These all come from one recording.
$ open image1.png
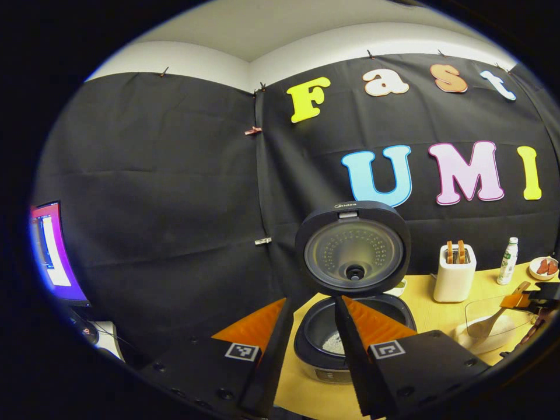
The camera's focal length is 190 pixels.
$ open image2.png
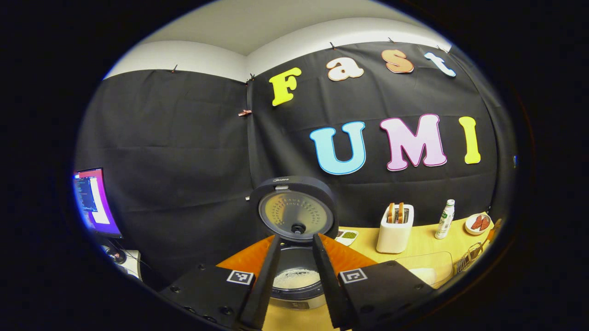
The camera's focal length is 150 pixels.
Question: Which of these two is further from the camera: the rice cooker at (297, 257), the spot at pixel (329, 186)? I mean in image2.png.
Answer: It's the spot at pixel (329, 186).

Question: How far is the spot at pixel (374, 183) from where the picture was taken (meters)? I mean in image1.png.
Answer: Depth: 0.76 m.

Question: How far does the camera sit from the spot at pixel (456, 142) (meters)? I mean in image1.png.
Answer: The depth is 0.49 m.

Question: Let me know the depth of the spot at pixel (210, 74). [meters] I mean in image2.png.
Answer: Roughly 0.83 m.

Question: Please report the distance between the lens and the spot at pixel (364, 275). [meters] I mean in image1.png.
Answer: About 0.38 m from the camera.

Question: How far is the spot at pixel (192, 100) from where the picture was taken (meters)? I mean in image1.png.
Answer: Around 0.78 m.

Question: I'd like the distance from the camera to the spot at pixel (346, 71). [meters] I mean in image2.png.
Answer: The depth is 0.70 m.

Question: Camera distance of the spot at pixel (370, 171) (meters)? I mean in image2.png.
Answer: That's 0.71 m.

